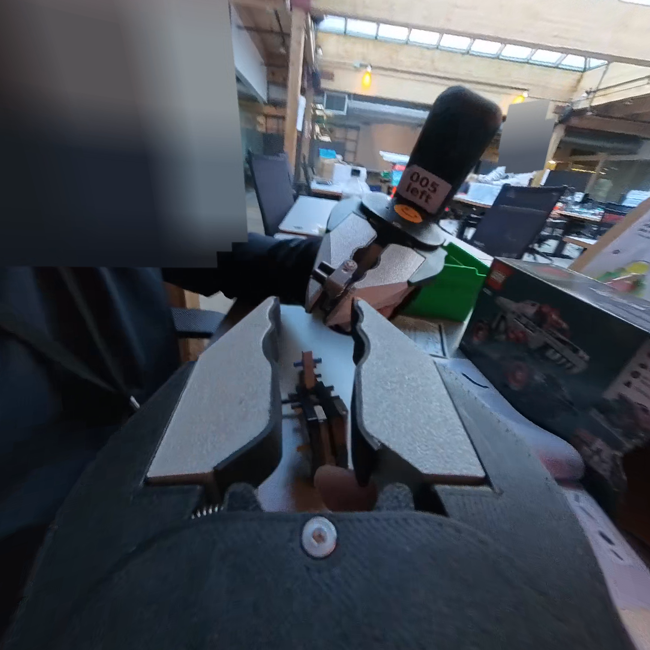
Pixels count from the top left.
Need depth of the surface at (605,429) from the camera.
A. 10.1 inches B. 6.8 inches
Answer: A
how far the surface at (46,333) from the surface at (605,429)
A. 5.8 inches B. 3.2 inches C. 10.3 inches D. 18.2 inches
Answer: D
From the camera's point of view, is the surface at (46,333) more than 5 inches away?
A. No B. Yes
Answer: B
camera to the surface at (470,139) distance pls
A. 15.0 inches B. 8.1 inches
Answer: B
